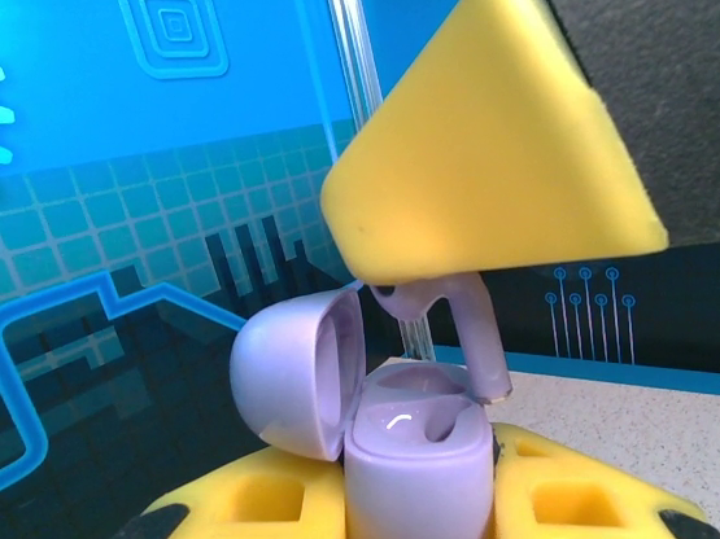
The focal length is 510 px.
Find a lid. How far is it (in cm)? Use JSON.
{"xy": [299, 354], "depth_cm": 6.3}
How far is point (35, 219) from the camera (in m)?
0.464
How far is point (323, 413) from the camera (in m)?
0.065
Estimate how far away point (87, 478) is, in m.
0.494
